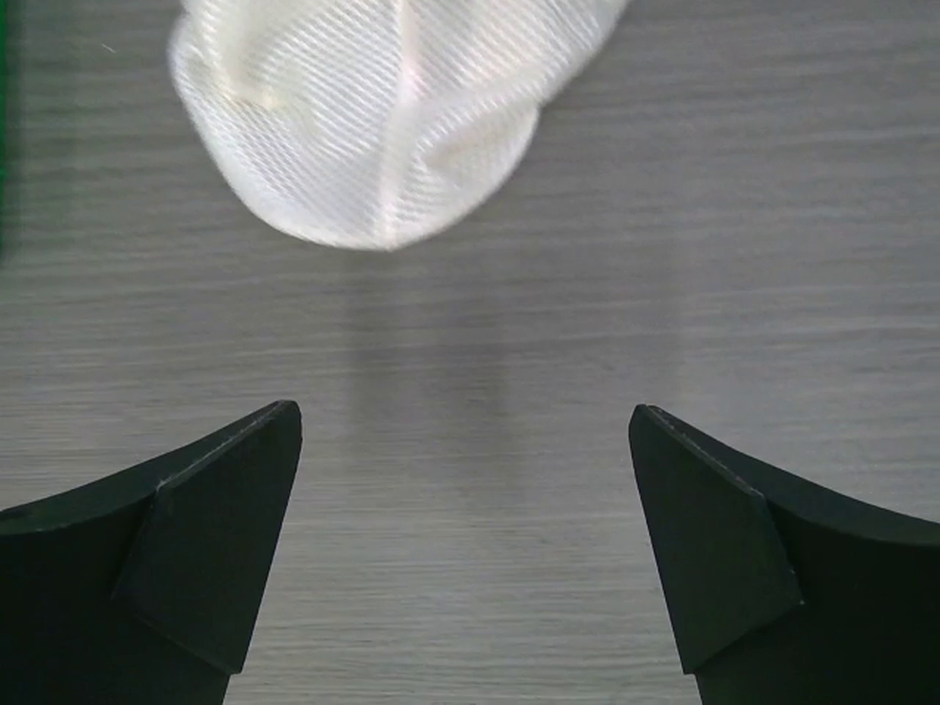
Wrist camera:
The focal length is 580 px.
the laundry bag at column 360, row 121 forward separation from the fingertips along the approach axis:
16cm
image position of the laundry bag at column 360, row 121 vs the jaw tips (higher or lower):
higher
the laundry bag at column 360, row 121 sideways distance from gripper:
5cm to the left
